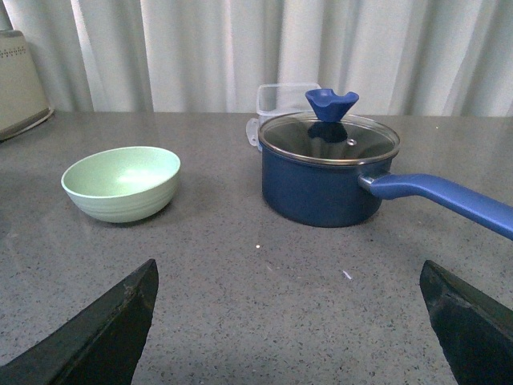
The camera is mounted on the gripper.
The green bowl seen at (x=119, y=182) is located 393 millimetres from the end effector's fingertips.
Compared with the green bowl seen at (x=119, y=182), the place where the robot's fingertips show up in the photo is lower.
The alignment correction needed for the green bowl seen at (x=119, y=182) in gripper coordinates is 198 millimetres left and 133 millimetres down.
